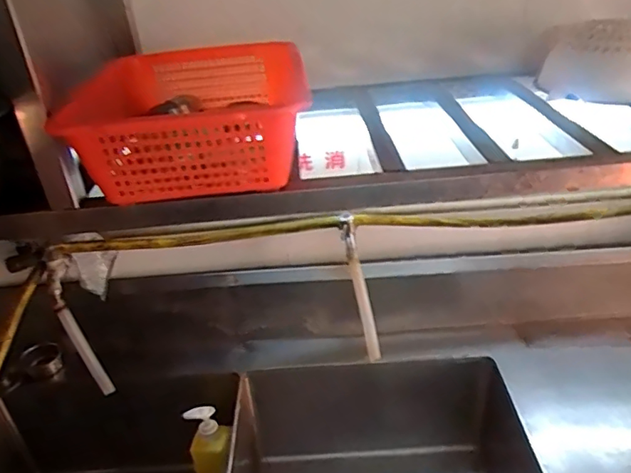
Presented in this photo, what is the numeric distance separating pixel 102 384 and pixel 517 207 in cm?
82.9

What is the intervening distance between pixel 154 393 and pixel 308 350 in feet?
1.074

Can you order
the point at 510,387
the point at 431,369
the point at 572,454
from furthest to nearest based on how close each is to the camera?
the point at 431,369
the point at 510,387
the point at 572,454

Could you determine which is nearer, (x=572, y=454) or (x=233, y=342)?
(x=572, y=454)

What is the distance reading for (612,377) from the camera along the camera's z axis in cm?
101.2

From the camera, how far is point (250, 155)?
1.828 ft

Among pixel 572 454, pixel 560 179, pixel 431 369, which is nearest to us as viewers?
pixel 560 179

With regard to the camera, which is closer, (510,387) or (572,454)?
(572,454)

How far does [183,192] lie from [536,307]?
860 millimetres

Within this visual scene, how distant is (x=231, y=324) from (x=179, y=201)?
22.94 inches

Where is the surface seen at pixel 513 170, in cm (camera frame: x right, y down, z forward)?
(22.6, -7.5, 61.6)

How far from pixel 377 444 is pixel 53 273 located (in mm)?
782

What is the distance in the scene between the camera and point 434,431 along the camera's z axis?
121.2 cm

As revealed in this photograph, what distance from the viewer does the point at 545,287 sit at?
44.44 inches

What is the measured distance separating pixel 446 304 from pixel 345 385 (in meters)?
0.273

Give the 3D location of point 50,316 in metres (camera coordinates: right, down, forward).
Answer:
(-0.550, 0.166, 1.115)

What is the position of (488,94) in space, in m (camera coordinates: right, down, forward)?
(0.306, -0.251, 0.951)

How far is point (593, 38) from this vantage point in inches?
30.19

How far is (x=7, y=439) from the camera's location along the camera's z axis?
1088 millimetres

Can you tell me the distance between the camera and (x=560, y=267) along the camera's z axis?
1104 mm

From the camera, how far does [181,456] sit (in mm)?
1199

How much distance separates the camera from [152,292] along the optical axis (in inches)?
43.30

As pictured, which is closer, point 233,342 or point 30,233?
point 30,233
